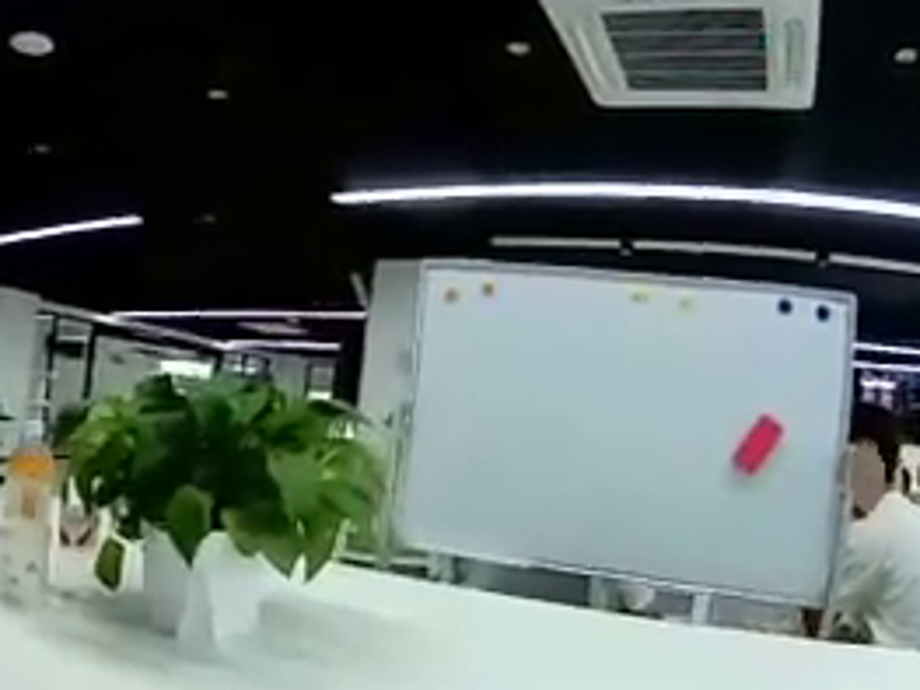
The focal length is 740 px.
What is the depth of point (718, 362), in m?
1.287
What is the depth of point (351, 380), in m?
4.881
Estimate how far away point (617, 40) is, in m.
2.267
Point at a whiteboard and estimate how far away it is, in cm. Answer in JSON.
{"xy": [585, 404], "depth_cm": 139.8}
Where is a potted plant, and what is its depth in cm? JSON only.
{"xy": [229, 457], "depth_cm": 74.6}
